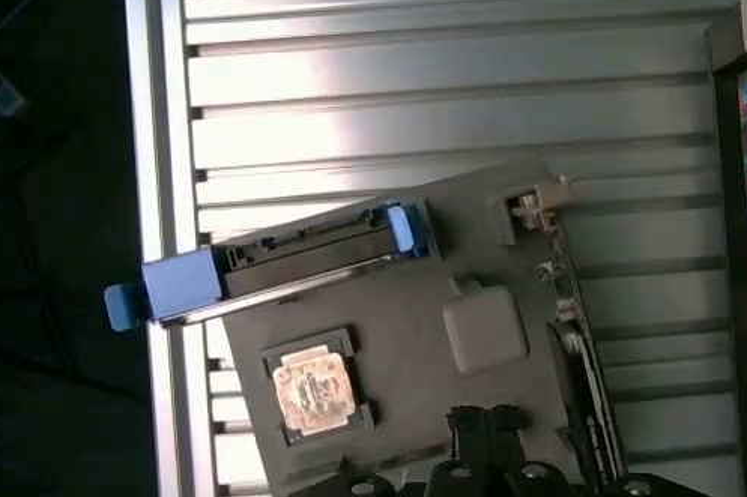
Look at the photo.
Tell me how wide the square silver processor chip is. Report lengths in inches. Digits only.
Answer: 1.7
